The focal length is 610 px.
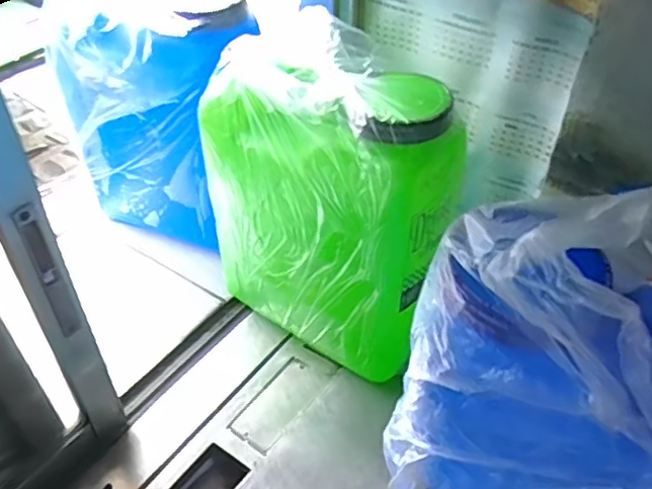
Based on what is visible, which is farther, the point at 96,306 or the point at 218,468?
the point at 96,306

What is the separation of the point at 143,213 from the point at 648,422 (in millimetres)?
832

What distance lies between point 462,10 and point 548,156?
22.3cm

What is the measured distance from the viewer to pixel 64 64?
871 mm

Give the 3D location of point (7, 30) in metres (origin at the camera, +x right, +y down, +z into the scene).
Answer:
(-0.851, -0.571, 1.646)

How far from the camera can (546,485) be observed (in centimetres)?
48.5

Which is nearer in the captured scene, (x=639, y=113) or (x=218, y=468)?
(x=639, y=113)

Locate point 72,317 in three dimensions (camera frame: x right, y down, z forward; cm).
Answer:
(-27.8, 8.0, 66.9)

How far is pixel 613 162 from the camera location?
746 mm

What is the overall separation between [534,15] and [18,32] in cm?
141.1

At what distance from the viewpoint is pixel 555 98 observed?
30.81 inches

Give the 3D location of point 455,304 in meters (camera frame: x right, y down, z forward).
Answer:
(0.091, 0.042, 0.429)

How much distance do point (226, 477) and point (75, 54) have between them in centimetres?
60.7

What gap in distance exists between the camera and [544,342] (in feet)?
1.307

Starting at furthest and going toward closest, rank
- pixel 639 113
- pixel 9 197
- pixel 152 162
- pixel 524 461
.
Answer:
pixel 152 162
pixel 639 113
pixel 9 197
pixel 524 461

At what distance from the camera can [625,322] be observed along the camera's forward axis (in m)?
0.377

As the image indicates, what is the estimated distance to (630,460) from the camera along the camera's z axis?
1.423 ft

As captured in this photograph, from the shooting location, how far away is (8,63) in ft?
5.135

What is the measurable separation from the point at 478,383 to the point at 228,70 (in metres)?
0.491

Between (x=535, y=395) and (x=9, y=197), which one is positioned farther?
(x=9, y=197)

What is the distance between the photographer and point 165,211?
3.285ft

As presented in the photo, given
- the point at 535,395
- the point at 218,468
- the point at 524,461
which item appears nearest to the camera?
the point at 535,395

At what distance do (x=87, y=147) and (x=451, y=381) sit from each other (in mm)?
772
